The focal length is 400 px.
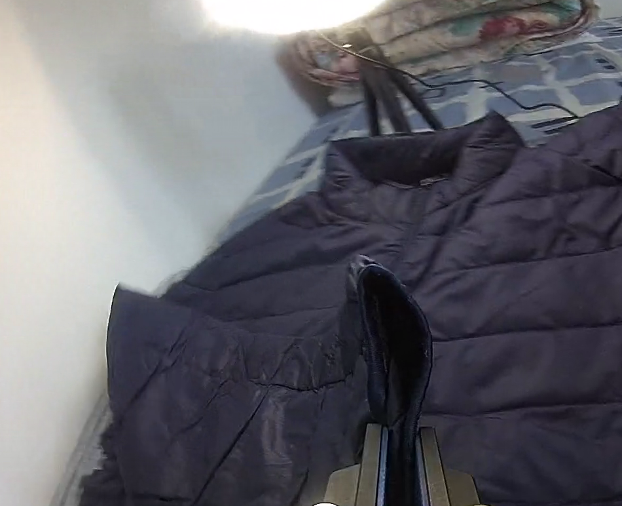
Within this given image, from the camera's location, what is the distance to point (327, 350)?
25.8cm

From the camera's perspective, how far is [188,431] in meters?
0.28

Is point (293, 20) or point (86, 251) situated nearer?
point (293, 20)

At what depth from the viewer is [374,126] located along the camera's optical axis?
0.45m

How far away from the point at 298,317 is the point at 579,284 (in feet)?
0.66

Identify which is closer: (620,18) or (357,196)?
(357,196)

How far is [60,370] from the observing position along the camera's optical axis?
44.9 cm

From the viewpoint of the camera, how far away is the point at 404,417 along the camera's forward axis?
0.328 feet

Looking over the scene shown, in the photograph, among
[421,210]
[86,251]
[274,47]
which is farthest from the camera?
[274,47]

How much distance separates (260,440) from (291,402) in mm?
32

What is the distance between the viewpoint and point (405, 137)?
403 mm

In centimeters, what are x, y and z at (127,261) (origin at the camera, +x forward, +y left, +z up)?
(57.6, 28.5, -0.2)

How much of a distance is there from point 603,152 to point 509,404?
0.22 m

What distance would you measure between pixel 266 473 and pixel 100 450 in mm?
296

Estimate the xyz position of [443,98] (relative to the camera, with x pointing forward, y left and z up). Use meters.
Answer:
(0.707, -0.237, 0.307)

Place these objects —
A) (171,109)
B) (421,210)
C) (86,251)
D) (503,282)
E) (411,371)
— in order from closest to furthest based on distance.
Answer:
(411,371), (503,282), (421,210), (86,251), (171,109)

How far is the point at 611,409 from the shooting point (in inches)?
4.94

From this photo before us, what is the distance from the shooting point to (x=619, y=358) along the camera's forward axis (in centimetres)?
13.8

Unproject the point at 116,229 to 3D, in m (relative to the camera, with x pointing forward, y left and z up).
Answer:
(0.570, 0.301, 0.048)

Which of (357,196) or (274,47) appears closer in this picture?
(357,196)

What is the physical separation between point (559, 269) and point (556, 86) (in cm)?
50.4

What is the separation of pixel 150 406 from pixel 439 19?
989mm

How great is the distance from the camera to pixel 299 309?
12.39 inches
